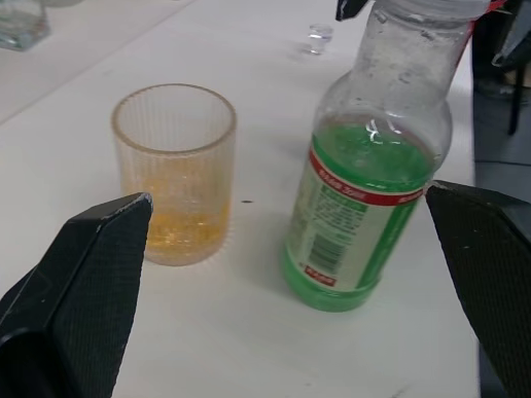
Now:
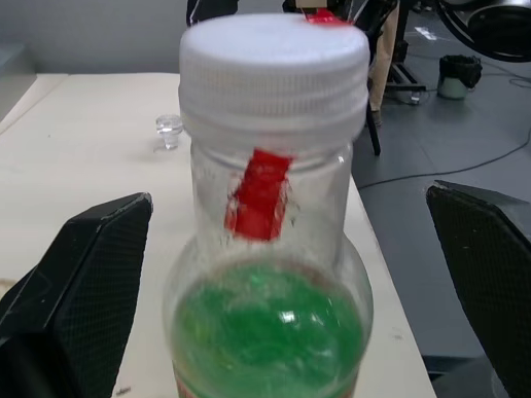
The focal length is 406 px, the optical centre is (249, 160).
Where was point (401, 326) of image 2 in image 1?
hidden
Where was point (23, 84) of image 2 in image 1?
out of view
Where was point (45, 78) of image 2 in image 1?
out of view
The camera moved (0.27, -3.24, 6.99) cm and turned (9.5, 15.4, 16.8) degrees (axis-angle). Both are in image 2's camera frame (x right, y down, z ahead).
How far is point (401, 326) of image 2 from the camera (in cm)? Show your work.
In image 1: hidden, so can't triangulate
Depth by eye ≈ 24.5 cm
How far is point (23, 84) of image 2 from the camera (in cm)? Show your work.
In image 1: out of view, so can't triangulate
Depth by eye ≈ 57.7 cm
